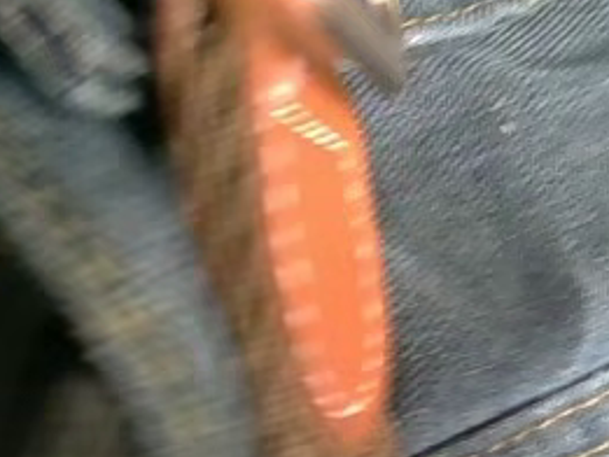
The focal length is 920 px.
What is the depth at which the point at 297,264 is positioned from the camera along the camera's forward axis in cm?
7.3

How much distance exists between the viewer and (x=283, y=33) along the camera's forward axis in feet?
0.23

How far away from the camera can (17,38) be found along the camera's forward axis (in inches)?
2.91

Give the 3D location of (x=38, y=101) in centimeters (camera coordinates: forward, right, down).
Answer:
(7.3, -2.1, -1.0)

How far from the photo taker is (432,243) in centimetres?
11.3

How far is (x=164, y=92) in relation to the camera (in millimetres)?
74

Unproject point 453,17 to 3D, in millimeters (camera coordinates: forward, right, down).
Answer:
(130, 21, -29)

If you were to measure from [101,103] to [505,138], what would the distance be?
6.6 centimetres

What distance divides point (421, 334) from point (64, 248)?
0.05m

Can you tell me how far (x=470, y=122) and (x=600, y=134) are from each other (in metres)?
0.02

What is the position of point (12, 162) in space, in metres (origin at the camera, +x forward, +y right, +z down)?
(0.071, -0.022, -0.005)

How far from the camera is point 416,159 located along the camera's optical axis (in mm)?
118

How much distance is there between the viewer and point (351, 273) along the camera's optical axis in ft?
0.26

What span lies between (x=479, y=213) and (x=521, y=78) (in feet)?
0.08

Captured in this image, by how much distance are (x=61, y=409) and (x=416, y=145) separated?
6.7 cm

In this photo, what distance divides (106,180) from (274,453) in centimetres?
2.5

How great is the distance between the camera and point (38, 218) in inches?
2.75

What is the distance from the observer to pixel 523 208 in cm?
11.8
